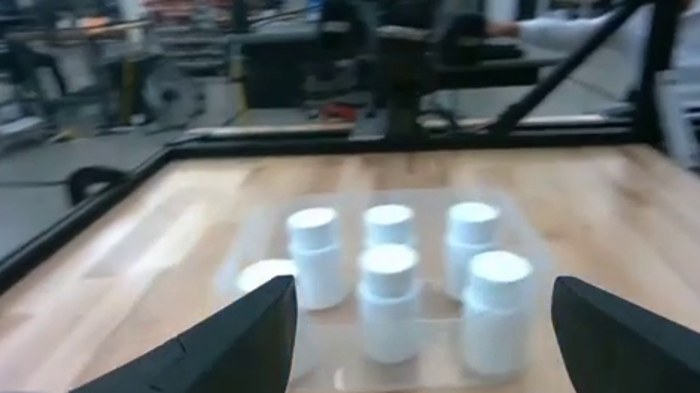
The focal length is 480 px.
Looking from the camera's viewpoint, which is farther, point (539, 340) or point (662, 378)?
point (539, 340)

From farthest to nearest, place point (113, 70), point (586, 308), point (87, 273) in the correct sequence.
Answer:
point (113, 70), point (87, 273), point (586, 308)

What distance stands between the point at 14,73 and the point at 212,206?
3585 millimetres

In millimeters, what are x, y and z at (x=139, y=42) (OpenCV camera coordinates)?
(-1370, -1005, 3274)

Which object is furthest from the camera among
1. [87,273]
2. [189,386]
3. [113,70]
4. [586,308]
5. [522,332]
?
[113,70]

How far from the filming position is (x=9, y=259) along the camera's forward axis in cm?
39.5

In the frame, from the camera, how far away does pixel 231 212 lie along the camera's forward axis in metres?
0.459

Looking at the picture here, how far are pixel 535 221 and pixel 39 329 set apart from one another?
1.249 feet

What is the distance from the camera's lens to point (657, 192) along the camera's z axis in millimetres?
428

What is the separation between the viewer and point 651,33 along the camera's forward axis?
0.628m

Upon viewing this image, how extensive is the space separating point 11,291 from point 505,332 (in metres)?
0.360

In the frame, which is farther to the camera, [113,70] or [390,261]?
[113,70]

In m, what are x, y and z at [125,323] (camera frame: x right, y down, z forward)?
(-0.150, 0.086, 0.331)

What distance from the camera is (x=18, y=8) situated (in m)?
3.412

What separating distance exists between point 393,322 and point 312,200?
206mm

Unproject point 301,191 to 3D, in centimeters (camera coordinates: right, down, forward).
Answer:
(-4.7, -0.5, 48.6)

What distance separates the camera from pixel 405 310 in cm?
28.4

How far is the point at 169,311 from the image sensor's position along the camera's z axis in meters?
0.338

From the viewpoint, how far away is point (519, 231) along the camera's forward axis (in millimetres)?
390

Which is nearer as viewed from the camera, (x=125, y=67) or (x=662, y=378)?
(x=662, y=378)

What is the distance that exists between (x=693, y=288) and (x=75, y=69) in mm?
3813

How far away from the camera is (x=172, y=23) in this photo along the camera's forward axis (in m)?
3.262

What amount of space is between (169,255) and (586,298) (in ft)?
1.207
